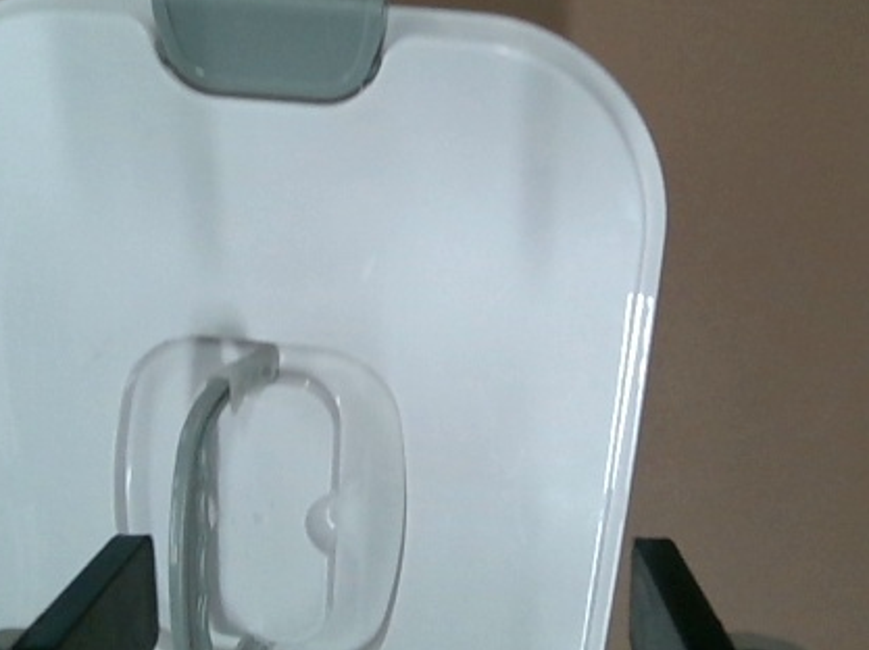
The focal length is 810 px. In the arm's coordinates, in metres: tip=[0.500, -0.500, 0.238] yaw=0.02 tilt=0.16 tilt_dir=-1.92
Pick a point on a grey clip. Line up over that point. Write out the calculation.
Grey clip: at (274, 36)
Going straight down, the gripper lands at: (428, 403)
Error right in the image: about -0.039 m
Error up in the image: about 0.111 m
Image right, in the arm's axes = (cos(yaw), sin(yaw)) = (cos(0.02), sin(0.02)) = (1.000, 0.020)
Image up, in the arm's axes = (-sin(yaw), cos(yaw)) = (-0.020, 1.000)
Move = error right * image right + error up * image up = -0.039 * (1.000, 0.020) + 0.111 * (-0.020, 1.000) = (-0.041, 0.110) m
Target = tip + move = (0.500, -0.500) + (-0.041, 0.110) = (0.459, -0.390) m
Distance to move = sqrt((-0.041)^2 + 0.110^2) = 0.117 m
Lined up before the move (within 0.02 m)? 0.117 >= 0.02, so no
